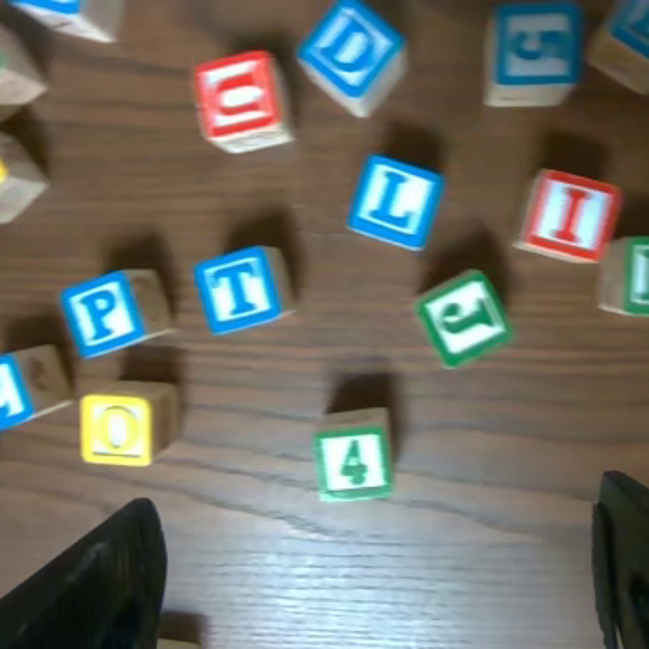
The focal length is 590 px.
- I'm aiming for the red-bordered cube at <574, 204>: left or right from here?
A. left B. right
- B. right
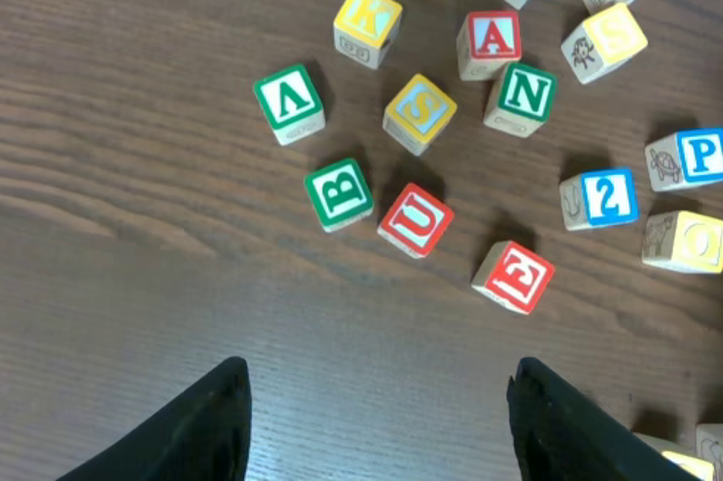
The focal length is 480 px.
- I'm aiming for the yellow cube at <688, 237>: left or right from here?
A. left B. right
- B. right
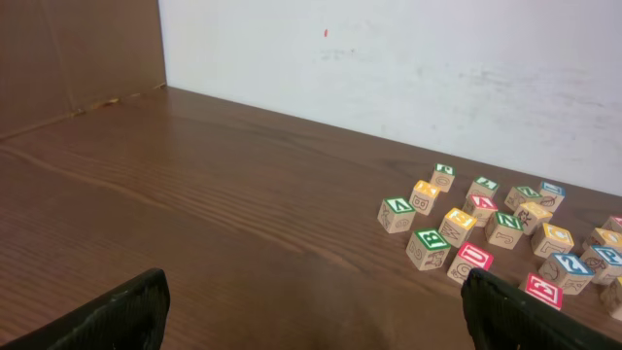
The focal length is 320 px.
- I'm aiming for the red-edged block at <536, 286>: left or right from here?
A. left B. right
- B. right
